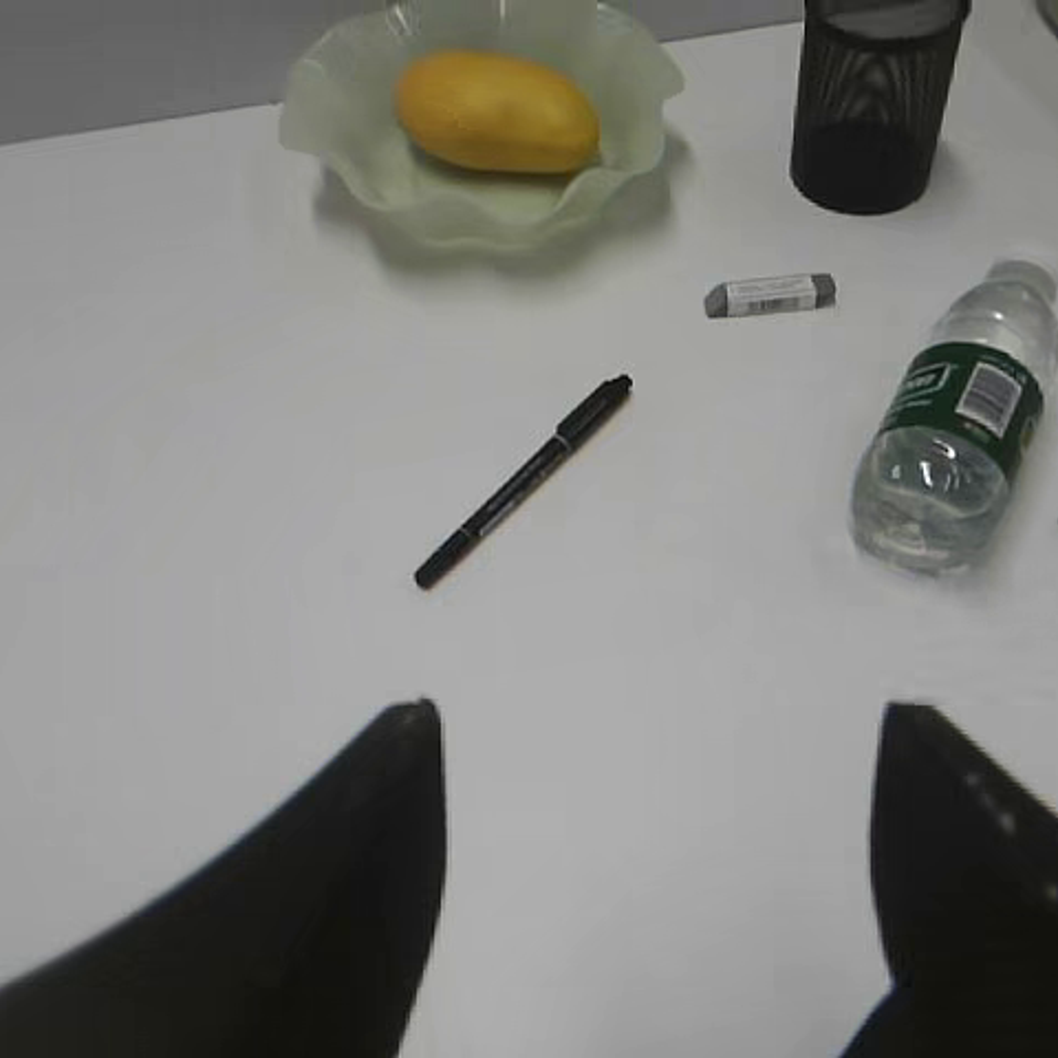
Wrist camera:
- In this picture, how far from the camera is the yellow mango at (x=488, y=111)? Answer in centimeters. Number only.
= 58.3
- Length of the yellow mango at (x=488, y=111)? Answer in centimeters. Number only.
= 11.3
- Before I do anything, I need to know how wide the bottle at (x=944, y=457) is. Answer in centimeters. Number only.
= 5.5
